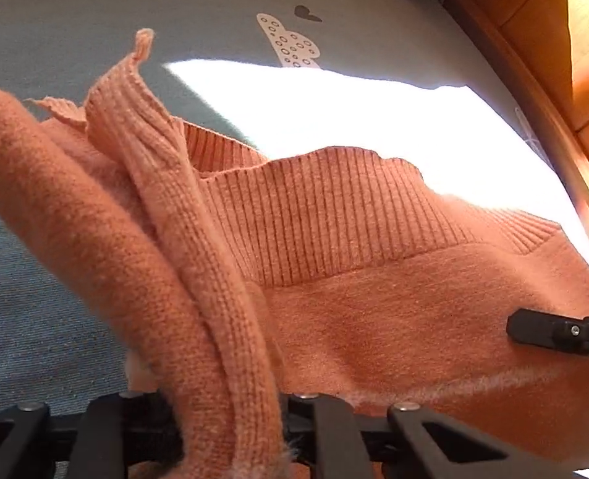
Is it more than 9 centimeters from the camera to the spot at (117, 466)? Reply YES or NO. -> NO
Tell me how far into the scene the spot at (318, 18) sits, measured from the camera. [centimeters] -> 55.4 centimeters
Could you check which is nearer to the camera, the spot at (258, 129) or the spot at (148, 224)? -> The spot at (148, 224)
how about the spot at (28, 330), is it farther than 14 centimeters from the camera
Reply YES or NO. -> YES
